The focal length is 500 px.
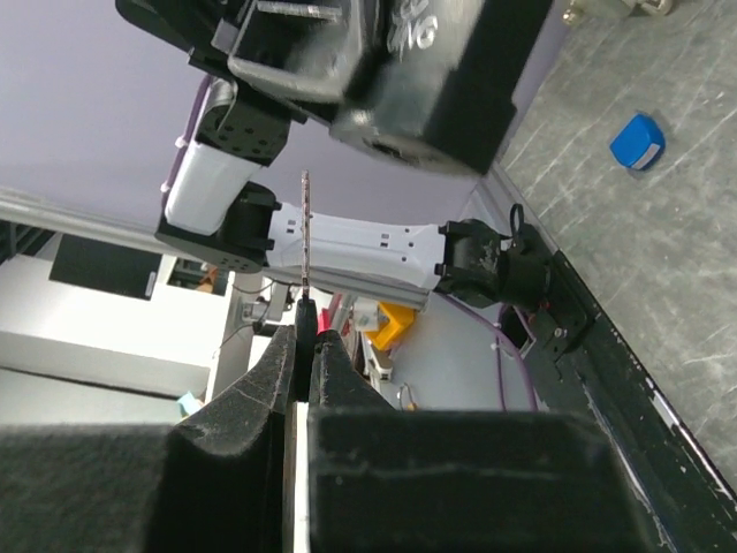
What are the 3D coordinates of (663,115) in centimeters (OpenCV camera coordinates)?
(29.0, -15.9, 50.9)

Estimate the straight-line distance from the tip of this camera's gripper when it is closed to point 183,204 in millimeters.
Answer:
352

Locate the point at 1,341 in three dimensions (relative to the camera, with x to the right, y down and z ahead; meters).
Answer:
(-2.390, 0.424, 3.068)

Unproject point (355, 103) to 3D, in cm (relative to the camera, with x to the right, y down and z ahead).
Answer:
(-0.4, -4.4, 12.7)

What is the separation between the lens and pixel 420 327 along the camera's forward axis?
0.962 metres

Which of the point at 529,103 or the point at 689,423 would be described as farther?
the point at 529,103

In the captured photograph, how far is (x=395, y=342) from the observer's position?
3.407 feet

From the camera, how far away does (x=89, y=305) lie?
3405 millimetres

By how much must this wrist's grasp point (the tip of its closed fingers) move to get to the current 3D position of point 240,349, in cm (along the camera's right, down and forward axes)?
(-26.1, 13.9, 90.8)

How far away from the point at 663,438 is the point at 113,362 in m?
3.425

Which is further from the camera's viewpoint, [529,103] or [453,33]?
[529,103]

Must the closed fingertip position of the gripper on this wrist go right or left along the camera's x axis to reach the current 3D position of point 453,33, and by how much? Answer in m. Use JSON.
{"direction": "right", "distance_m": 0.034}

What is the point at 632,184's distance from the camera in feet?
1.734

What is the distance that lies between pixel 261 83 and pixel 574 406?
1.571 ft

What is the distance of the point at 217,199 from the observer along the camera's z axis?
44.1cm

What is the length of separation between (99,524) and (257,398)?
60mm

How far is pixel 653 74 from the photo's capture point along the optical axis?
535 millimetres

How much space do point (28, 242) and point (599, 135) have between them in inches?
170.33

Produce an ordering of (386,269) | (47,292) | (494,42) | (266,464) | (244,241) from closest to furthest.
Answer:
(266,464) → (494,42) → (244,241) → (386,269) → (47,292)

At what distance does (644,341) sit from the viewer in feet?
1.549

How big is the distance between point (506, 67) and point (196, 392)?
3606 millimetres

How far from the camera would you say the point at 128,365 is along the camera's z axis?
3235 millimetres

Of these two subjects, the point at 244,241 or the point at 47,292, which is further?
the point at 47,292

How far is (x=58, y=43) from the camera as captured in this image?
0.664 meters

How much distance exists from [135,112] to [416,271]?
0.503 m

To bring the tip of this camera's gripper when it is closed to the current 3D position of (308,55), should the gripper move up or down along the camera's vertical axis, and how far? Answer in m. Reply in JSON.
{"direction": "up", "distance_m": 0.088}

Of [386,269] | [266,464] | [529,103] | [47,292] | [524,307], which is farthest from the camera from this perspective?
[47,292]
